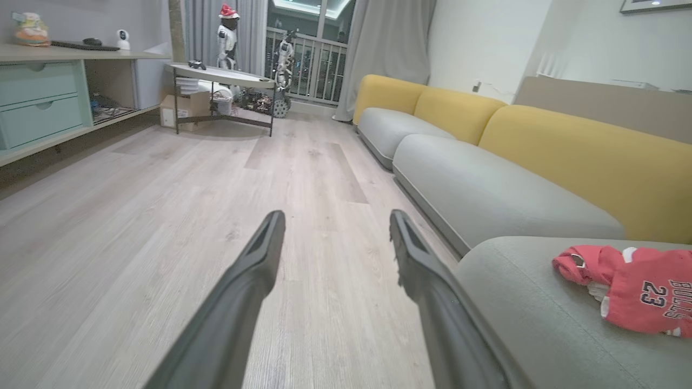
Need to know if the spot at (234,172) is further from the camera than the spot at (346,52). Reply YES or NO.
NO.
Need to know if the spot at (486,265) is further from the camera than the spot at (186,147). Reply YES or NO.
NO.
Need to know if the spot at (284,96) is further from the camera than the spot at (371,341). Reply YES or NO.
YES.
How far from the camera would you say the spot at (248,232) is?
About 1.05 meters.
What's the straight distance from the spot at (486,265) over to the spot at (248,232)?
About 0.83 meters.
